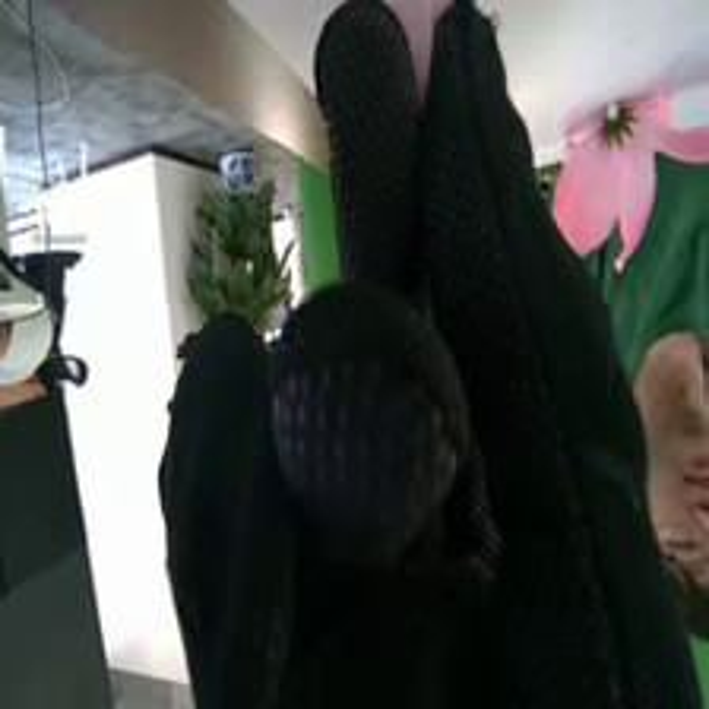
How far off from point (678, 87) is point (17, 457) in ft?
2.441

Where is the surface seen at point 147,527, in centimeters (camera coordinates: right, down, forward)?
(-153.7, 71.6, 258.4)

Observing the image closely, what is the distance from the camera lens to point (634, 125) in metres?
0.186

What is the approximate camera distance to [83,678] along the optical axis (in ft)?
1.837

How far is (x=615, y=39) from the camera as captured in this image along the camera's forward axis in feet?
0.448

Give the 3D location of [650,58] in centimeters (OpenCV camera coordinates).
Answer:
(12.7, -7.2, 15.4)

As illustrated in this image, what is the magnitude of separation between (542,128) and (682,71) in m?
0.062

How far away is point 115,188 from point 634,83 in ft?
8.443

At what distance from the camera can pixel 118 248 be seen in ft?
7.236

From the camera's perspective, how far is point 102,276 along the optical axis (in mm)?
2246

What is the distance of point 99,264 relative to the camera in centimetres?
223.3

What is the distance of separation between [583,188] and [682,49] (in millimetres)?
56

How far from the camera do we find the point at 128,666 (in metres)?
2.912

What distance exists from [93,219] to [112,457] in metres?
0.918

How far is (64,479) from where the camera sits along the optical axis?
0.553 metres

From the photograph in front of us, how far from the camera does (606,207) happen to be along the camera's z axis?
0.640 feet

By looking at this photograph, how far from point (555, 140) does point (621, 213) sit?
0.193 ft

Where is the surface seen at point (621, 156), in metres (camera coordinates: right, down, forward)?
(0.141, -0.059, 0.189)
